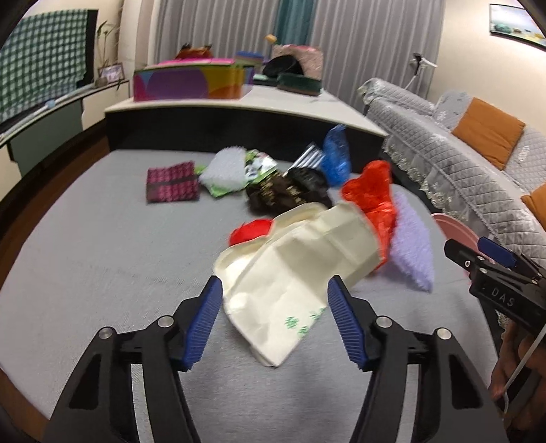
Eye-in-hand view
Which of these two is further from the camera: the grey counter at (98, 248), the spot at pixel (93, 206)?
spot at pixel (93, 206)
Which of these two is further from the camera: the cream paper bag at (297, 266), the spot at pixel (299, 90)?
spot at pixel (299, 90)
